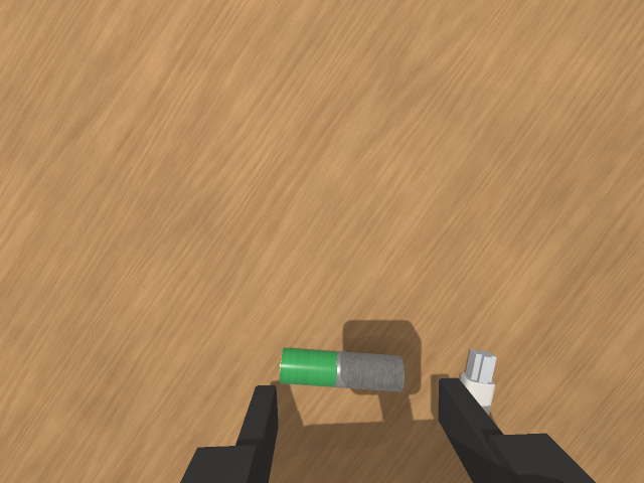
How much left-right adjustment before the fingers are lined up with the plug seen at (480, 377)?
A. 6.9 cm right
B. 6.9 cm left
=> A
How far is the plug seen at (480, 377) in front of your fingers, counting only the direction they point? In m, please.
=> 0.016 m.
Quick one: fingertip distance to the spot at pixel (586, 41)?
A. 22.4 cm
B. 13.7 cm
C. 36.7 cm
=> A
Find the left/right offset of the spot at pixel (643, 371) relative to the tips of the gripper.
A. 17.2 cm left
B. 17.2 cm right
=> B
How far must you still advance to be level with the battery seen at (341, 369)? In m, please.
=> 0.009 m.
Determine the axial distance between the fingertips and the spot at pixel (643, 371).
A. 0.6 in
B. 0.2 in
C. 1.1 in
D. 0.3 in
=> C
